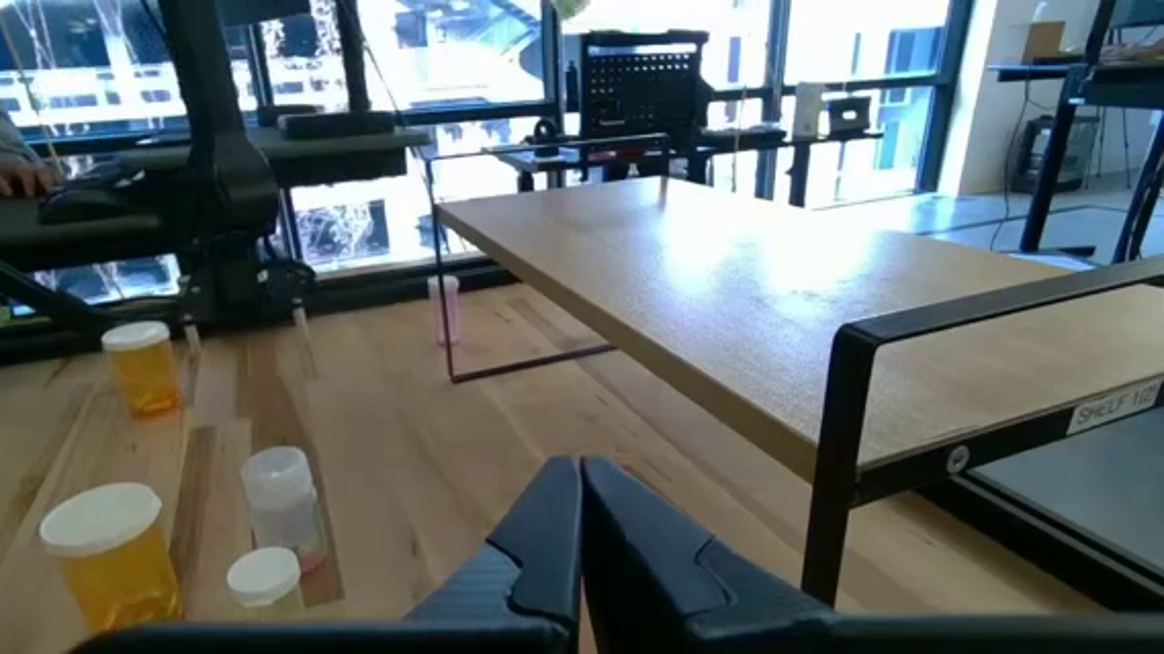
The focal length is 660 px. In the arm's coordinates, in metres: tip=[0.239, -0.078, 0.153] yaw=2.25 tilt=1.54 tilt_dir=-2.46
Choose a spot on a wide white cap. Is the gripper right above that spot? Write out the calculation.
Wide white cap: at (275, 471)
Where the gripper would land: below the image
Error right in the image ≈ -0.137 m
Error up in the image ≈ 0.187 m
Image right, in the arm's axes = (cos(yaw), sin(yaw)) = (cos(2.25), sin(2.25)) = (-0.628, 0.778)
Image up, in the arm's axes = (-sin(yaw), cos(yaw)) = (-0.778, -0.628)
Move = error right × image right + error up × image up = -0.137 × (-0.628, 0.778) + 0.187 × (-0.778, -0.628) = (-0.059, -0.224) m
New position = tip + move = (0.239, -0.078) + (-0.059, -0.224) = (0.180, -0.302) m
Length of the move = √((-0.059)² + (-0.224)²) = 0.232 m
Lined up (within 0.02 m)? 0.232 ≥ 0.02, so no
